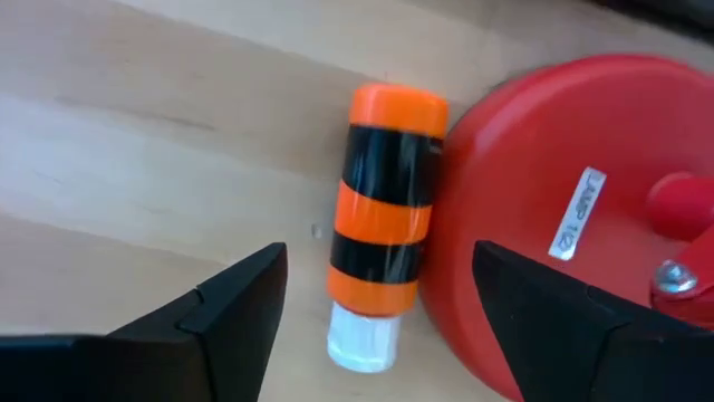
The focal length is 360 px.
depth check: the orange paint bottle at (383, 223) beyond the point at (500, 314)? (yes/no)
Yes.
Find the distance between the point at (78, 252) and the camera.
14.4 cm.
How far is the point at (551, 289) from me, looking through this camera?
7.4 cm.
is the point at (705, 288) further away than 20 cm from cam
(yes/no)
No.
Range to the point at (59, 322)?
14.7 cm.
